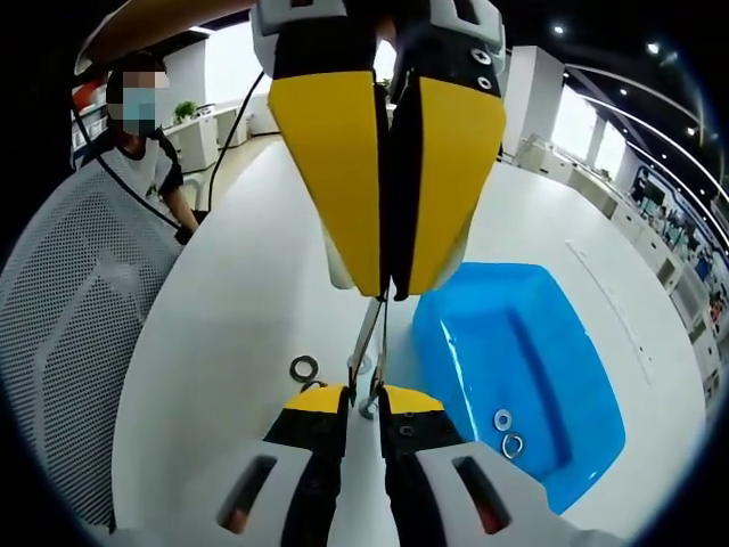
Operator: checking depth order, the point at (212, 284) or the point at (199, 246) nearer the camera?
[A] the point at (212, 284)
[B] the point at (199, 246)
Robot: A
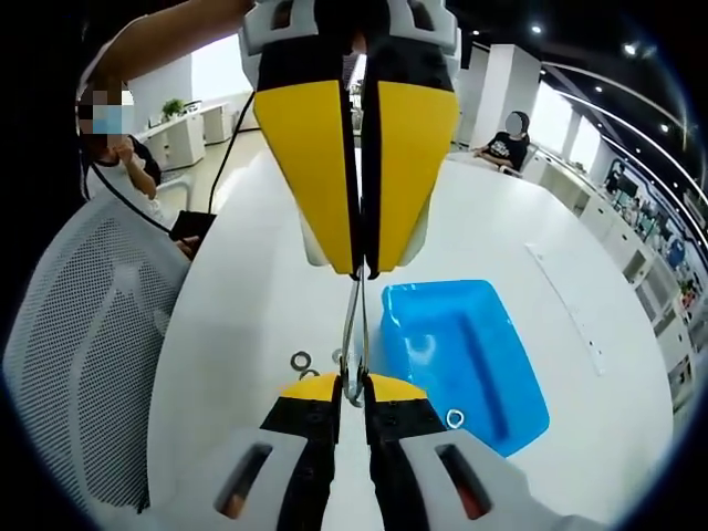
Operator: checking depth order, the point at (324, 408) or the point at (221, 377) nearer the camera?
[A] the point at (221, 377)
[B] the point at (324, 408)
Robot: B
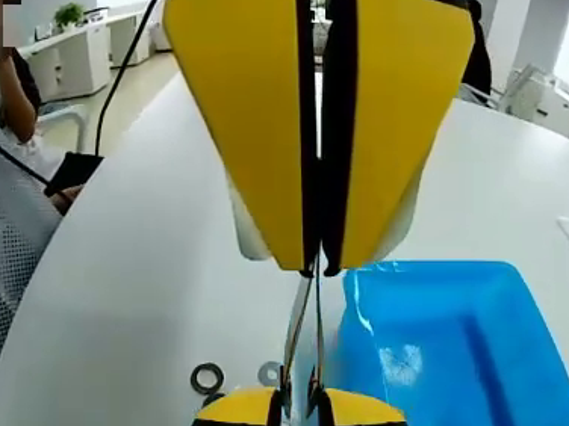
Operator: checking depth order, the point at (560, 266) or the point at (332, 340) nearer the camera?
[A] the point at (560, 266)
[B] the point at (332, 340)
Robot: B
